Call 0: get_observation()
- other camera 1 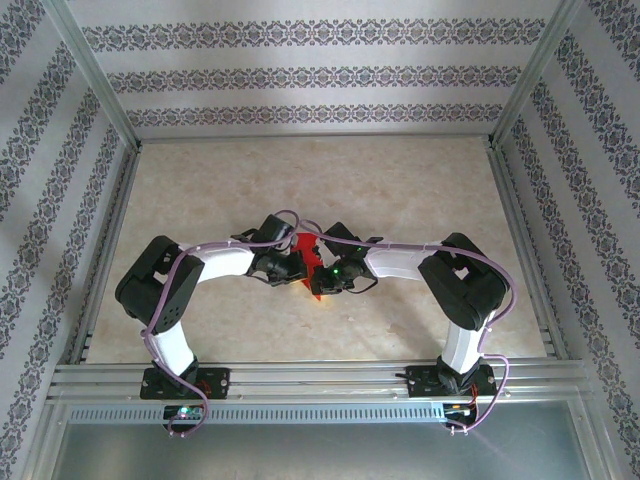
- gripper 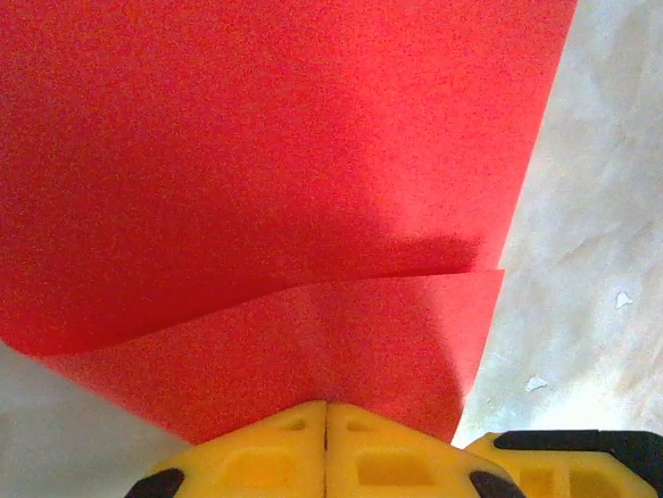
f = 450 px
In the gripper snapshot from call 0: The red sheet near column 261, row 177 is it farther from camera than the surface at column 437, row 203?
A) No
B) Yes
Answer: A
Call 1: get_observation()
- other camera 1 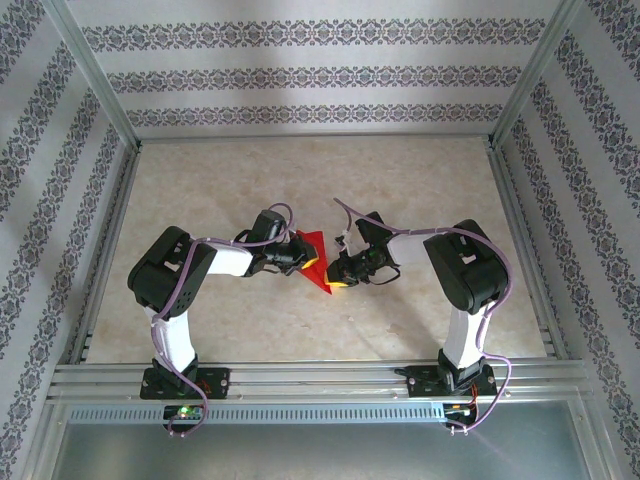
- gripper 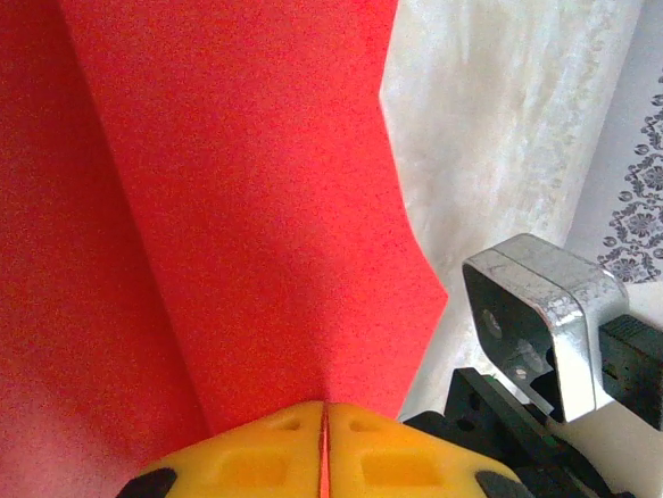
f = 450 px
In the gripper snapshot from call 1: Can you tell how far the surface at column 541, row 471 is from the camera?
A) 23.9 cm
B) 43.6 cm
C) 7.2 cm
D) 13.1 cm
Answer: D
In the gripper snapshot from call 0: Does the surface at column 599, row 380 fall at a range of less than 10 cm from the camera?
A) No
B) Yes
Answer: A
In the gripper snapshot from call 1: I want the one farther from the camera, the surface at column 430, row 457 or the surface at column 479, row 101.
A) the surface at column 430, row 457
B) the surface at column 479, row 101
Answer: B
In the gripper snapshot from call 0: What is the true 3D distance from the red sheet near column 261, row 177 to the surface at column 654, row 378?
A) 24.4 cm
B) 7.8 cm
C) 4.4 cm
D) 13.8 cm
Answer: A
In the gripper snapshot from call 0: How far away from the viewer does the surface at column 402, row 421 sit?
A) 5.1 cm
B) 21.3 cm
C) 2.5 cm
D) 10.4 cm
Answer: D
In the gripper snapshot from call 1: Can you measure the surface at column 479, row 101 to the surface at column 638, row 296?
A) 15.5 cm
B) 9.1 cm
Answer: B
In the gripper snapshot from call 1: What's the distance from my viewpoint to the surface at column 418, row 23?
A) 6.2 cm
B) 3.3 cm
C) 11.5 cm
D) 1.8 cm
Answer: C
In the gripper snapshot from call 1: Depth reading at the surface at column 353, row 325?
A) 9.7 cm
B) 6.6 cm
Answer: A
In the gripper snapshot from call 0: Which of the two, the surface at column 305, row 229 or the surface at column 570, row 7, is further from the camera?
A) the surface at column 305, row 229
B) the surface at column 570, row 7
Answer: B
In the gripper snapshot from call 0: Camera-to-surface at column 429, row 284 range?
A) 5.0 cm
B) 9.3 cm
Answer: B
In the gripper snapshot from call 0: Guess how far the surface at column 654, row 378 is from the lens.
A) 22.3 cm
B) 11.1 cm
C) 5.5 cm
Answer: A
